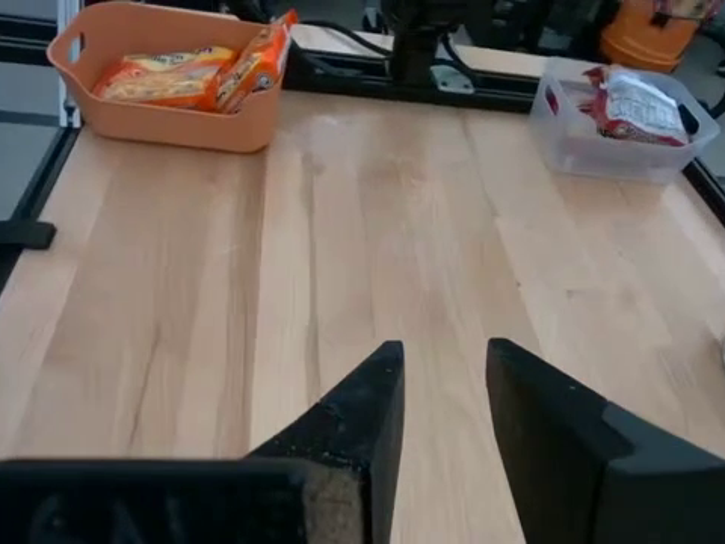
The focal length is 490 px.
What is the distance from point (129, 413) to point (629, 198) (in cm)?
55.6

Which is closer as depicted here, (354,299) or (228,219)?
(354,299)

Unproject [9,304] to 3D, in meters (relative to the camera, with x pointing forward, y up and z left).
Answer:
(0.369, -0.023, 0.254)

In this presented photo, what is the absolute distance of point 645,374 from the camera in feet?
1.32

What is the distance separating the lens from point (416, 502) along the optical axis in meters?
0.31

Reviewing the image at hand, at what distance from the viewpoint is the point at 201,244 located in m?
0.43

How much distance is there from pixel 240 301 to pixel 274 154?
19.3cm

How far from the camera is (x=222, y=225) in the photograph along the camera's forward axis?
0.45 m

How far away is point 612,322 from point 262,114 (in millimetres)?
383

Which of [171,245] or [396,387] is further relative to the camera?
[171,245]

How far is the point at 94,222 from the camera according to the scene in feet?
1.41

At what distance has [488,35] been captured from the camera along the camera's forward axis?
8.646ft

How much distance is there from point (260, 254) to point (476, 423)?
0.23 metres

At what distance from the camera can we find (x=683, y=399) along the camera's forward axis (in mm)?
390

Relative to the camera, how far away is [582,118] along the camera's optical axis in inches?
21.12

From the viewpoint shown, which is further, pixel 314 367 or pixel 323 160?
pixel 323 160

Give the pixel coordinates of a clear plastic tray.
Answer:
(612, 157)

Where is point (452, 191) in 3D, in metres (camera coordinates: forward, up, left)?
(0.524, 0.087, -0.098)
